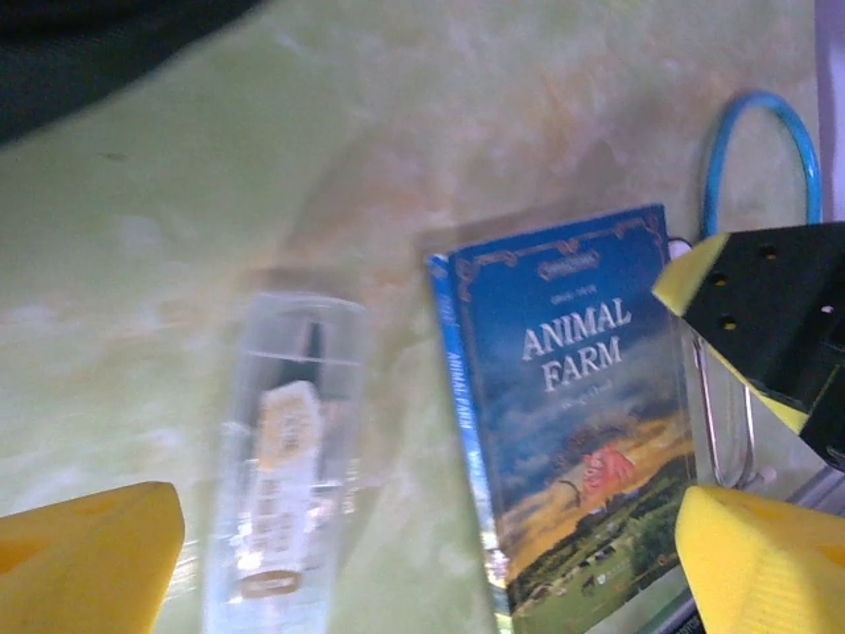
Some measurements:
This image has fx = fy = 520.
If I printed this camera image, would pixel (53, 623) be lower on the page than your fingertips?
yes

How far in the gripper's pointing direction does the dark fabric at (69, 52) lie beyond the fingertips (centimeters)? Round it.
10

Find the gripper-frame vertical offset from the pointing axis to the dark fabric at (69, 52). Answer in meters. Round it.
up by 0.07

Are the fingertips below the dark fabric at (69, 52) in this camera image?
yes

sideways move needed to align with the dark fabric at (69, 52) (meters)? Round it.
left by 0.10

